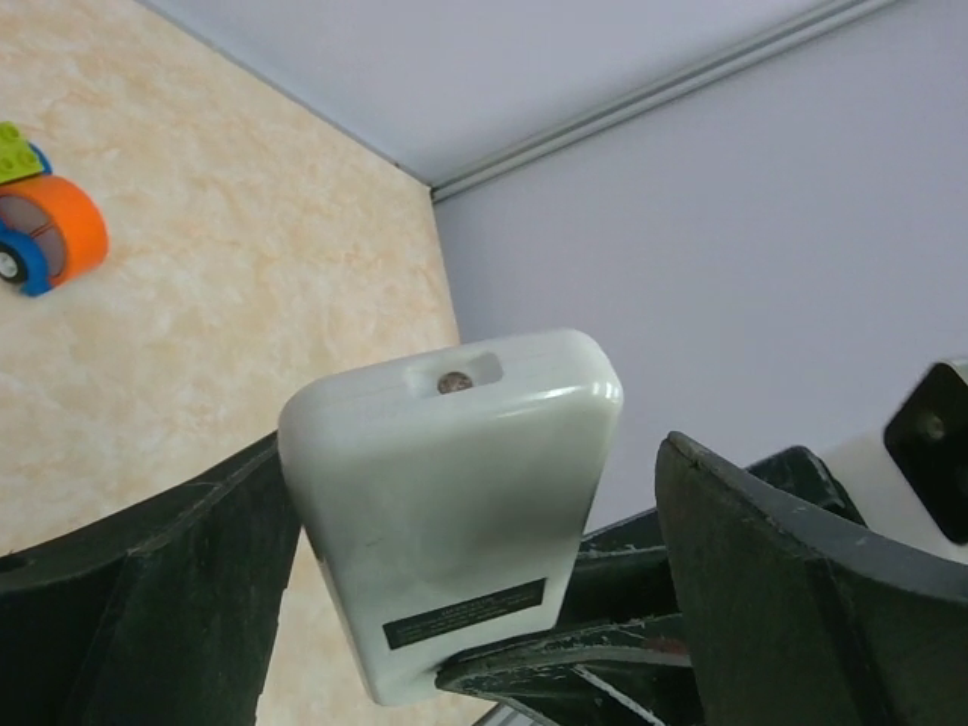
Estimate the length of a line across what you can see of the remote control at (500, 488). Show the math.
Physical size ≈ 5.6 cm
Edges: (318, 560), (612, 444)
Size in the image = sqrt((612 - 318)^2 + (560 - 444)^2) = 316 px
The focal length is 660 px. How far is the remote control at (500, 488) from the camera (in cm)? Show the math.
Distance from the camera = focal length * physical size / size in the image = 660 * 5.6 / 316 = 11.7 cm
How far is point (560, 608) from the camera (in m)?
0.16
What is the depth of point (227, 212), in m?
0.59
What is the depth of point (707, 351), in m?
0.85
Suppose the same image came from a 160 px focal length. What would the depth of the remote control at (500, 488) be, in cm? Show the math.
Distance from the camera = focal length * physical size / size in the image = 160 * 5.6 / 316 = 2.8 cm
